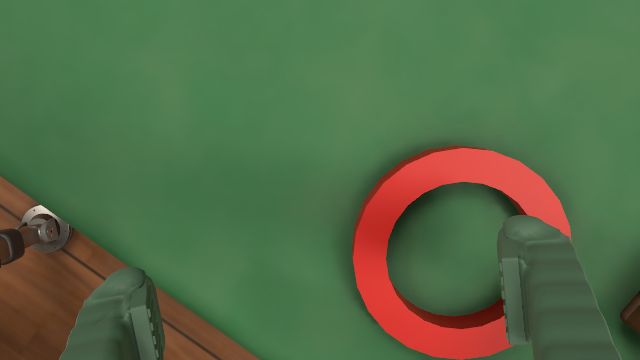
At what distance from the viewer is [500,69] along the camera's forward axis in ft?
0.865

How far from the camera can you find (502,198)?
10.75 inches

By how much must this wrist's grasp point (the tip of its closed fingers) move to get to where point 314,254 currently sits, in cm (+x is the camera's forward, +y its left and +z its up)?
(5.0, 0.6, 0.7)

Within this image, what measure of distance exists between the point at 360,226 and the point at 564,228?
0.098 metres

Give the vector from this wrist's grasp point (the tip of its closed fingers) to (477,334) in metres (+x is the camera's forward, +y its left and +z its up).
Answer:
(0.038, -0.075, -0.031)

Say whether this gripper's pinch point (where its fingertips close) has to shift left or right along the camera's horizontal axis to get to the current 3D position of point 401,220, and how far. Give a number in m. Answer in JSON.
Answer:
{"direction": "right", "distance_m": 0.038}

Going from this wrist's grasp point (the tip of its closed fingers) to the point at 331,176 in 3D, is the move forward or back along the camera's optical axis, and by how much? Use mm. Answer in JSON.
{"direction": "forward", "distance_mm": 44}

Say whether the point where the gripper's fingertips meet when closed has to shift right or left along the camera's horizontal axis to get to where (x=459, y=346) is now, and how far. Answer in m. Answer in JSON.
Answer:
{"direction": "right", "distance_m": 0.066}

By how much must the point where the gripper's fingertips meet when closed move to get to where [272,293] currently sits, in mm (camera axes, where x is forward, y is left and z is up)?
(53, 28, -14)

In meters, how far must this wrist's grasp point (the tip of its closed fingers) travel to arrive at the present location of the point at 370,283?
0.041

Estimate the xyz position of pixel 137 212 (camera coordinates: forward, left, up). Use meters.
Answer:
(0.278, 0.094, -0.017)

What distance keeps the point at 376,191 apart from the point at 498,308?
0.089m

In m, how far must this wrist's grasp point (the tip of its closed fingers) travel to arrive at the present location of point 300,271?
0.053

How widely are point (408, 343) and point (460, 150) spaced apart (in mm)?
99

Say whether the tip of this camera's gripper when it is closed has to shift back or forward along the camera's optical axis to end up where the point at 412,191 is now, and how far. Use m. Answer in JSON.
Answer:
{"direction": "forward", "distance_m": 0.028}

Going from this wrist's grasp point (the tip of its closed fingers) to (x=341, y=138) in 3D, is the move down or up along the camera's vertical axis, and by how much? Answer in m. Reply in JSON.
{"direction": "up", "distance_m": 0.066}

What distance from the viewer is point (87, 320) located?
0.623ft

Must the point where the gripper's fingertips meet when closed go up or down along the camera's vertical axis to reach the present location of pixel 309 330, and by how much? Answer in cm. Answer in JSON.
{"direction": "down", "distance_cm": 3.4}

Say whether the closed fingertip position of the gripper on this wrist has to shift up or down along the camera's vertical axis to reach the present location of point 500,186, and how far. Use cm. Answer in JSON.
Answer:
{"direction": "up", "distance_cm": 4.2}

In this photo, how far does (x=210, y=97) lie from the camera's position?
0.880 ft
